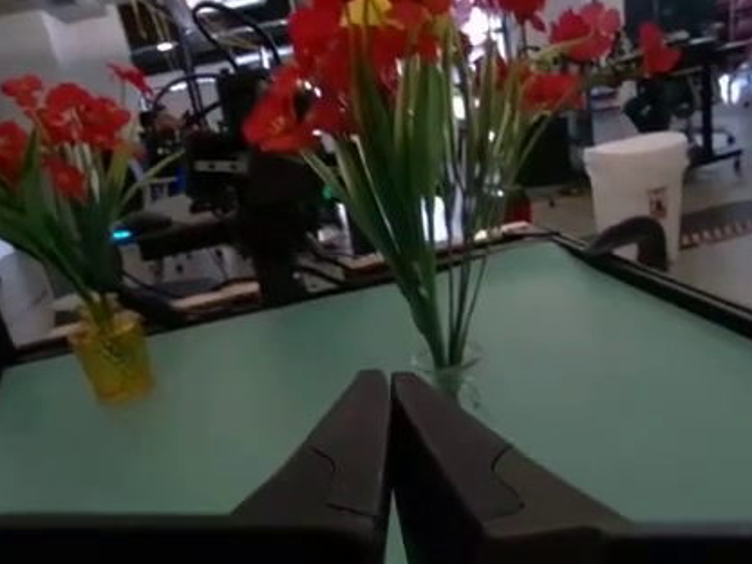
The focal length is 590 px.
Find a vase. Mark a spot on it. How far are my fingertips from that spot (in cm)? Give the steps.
Where the fingertips would meet: at (394, 393), depth: about 10.9 cm
Vase: at (107, 346), depth: about 57.3 cm
Ahead = object depth - fingertip depth = 57.3 - 10.9 = 46.4 cm
Right of the fingertips: about -23.4 cm
Down from the fingertips: about 3.3 cm
Straight-line distance = sqrt(ahead^2 + right^2 + down^2) = sqrt(46.4^2 + (-23.4)^2 + 3.3^2) = 52.1 cm
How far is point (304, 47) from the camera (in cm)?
28.8
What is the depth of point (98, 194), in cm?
53.6
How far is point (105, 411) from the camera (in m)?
0.569
